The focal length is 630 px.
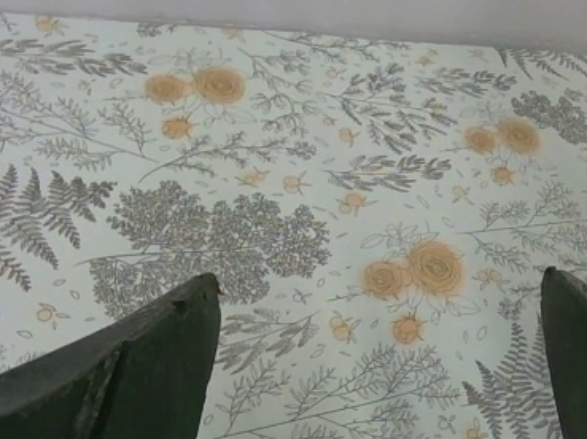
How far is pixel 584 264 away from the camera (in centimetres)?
46.8

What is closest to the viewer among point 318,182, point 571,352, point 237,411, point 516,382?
point 571,352

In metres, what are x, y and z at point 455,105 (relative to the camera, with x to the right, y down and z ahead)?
(0.144, -0.101, 0.539)

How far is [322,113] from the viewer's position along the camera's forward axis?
1.657 feet

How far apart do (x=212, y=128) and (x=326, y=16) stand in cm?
15.9

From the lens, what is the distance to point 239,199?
1.467 ft

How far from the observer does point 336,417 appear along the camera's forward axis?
374 millimetres

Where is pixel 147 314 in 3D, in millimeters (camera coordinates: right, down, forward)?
(-27, 18, 122)

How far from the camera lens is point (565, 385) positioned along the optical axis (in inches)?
4.81

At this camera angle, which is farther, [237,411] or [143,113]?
[143,113]

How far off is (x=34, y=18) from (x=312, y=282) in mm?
299

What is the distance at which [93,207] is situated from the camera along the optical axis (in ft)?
1.40

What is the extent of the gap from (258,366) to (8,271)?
0.514ft

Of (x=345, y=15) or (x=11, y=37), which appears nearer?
(x=11, y=37)

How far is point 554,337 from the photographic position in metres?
0.13

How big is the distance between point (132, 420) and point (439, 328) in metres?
0.34

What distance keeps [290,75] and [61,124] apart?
17.8 cm

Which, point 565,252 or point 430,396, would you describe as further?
point 565,252

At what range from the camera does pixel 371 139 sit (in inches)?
19.67

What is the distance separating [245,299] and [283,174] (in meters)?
0.11

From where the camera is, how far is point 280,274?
42.0cm

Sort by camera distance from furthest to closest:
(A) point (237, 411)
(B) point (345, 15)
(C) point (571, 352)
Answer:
(B) point (345, 15), (A) point (237, 411), (C) point (571, 352)

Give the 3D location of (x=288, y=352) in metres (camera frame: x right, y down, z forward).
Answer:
(-0.002, 0.082, 0.392)
